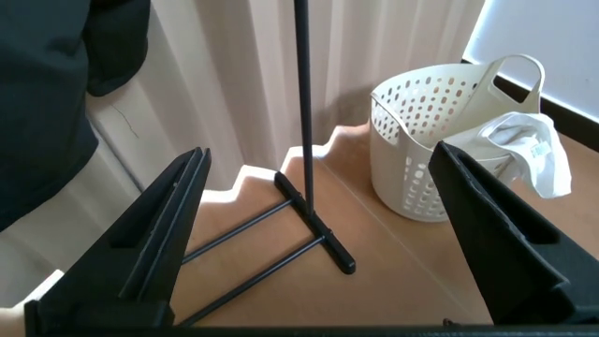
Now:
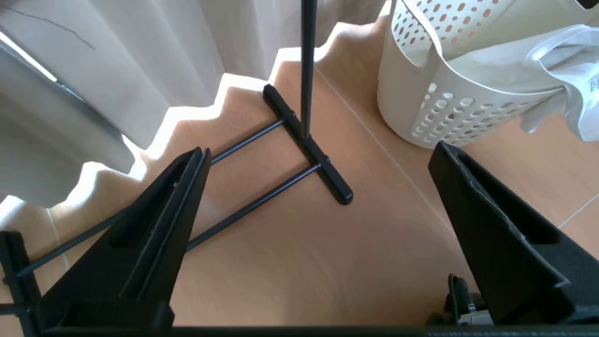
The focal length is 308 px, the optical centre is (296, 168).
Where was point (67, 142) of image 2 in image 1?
[110, 216]
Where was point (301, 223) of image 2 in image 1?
[308, 291]
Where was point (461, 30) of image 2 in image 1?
[435, 125]
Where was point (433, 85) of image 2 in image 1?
[409, 159]
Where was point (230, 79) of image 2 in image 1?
[248, 169]
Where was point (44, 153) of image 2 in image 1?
[89, 224]
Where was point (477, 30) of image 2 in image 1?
[447, 124]
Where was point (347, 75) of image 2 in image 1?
[346, 164]
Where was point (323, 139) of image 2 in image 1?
[326, 216]
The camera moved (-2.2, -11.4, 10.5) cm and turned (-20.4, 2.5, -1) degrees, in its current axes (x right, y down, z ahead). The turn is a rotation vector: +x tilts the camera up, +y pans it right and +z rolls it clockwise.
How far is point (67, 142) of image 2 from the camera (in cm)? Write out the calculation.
In image 1: (110, 216)
Lens distortion: small
Without the rotation = (110, 216) rotated by (20.4, -2.5, 1) degrees = (89, 101)
Disparity in y = 101 − 142 = -41 px
Pixels from centre = 101 − 168 = -67 px
Depth = (focal length × move down − pixels from centre × move ahead) / disparity = (308 × (-11.4) − (-67) × 10.5) / (-41) = (-3511.2 − (-703.5)) / (-41) = -2807.7 / (-41) = 68.5 cm
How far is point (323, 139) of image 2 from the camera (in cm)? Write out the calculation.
In image 1: (326, 216)
Lens distortion: small
Without the rotation = (326, 216) rotated by (20.4, -2.5, 1) degrees = (313, 106)
Disparity in y = 106 − 139 = -33 px
Pixels from centre = 106 − 168 = -62 px
Depth = (focal length × move down − pixels from centre × move ahead) / disparity = (308 × (-11.4) − (-62) × 10.5) / (-33) = (-3511.2 − (-651)) / (-33) = -2860.2 / (-33) = 86.7 cm
